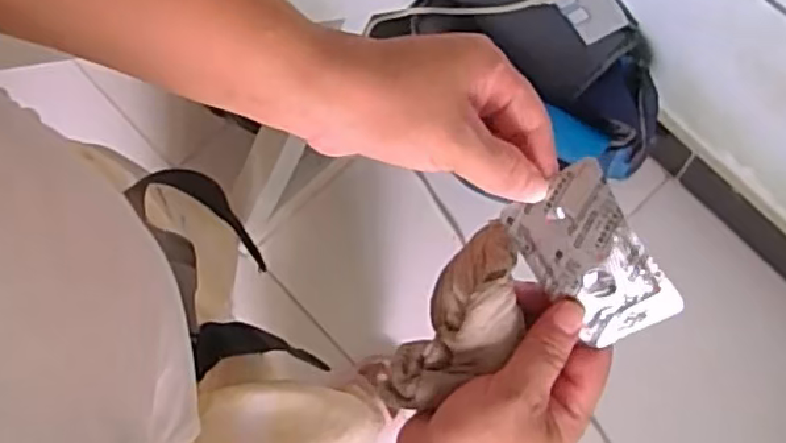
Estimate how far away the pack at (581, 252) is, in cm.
35.6
